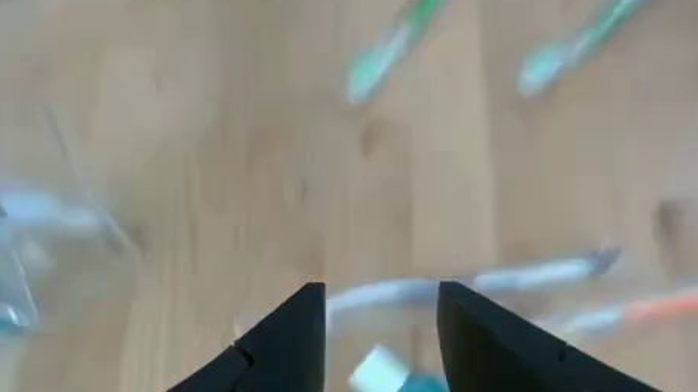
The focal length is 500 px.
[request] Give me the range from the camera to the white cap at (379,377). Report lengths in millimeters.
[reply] About 220 mm.
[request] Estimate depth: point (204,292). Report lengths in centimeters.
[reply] About 24.6 cm from the camera.
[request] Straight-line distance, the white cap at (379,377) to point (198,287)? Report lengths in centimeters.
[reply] My estimate is 9.9 cm.
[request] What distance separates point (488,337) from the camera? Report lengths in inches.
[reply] That's 3.1 in.
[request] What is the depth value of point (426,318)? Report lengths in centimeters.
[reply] Roughly 25.0 cm from the viewpoint.
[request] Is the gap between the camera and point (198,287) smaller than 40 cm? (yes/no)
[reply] yes
